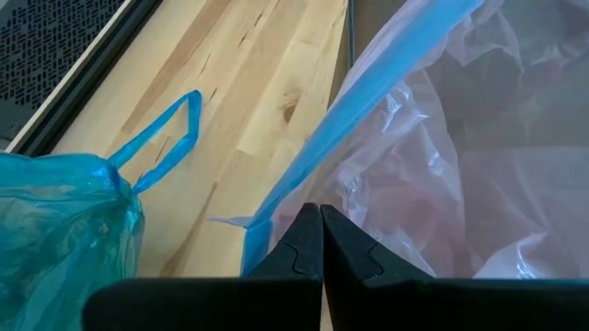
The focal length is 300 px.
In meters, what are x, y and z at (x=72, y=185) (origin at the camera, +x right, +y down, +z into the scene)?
(-0.156, 0.012, 0.205)

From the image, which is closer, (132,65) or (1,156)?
(1,156)

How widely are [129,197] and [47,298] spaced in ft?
0.266

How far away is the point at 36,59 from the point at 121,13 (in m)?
0.337

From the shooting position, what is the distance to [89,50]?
0.365m

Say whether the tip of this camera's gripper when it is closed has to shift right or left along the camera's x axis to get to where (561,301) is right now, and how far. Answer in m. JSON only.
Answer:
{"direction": "right", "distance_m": 0.022}

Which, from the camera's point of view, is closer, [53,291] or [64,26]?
[53,291]

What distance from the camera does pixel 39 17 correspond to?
0.604 metres

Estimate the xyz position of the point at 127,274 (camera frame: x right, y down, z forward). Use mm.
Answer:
(-130, 81, 226)

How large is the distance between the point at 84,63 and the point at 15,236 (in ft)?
0.790

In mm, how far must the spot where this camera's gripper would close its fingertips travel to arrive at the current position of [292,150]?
259

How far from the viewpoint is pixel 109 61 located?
365 millimetres

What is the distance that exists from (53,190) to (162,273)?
145 mm

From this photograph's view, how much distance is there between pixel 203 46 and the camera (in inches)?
15.56

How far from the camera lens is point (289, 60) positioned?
40.5 centimetres

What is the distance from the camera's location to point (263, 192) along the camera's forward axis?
34.4cm

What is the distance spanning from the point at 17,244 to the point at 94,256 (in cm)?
4.3

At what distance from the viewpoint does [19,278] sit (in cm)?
19.0

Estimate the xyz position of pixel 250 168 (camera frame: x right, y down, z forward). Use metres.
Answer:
(-0.054, 0.000, 0.351)

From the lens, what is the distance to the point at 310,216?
0.092 meters

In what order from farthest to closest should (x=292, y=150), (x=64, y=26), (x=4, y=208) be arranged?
(x=64, y=26) → (x=292, y=150) → (x=4, y=208)

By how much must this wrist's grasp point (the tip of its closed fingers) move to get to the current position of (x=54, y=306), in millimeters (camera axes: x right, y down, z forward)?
(-164, 69, 78)

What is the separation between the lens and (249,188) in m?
0.344

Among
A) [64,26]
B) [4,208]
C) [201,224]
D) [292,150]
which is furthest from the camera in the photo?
[64,26]

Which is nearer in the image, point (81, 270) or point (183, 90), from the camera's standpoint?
point (81, 270)

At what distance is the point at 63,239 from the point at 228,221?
0.151 metres

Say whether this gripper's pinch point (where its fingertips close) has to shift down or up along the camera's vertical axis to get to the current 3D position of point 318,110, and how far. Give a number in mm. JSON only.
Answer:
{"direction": "up", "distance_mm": 94}
